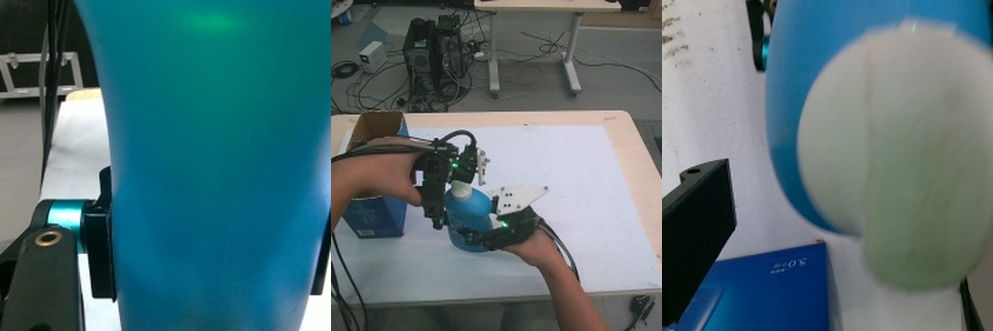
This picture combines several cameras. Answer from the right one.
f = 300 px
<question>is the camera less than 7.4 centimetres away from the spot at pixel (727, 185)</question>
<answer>no</answer>
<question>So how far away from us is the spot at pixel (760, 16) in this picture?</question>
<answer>It's about 13.2 centimetres away.</answer>
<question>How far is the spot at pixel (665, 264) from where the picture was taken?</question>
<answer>Maybe 6.8 centimetres.</answer>
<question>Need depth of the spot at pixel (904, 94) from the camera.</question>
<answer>The depth is 8.5 centimetres.</answer>
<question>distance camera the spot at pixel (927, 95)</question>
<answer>The spot at pixel (927, 95) sits about 8.2 centimetres away.</answer>
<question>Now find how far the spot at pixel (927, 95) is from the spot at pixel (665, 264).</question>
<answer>Roughly 7.7 centimetres.</answer>
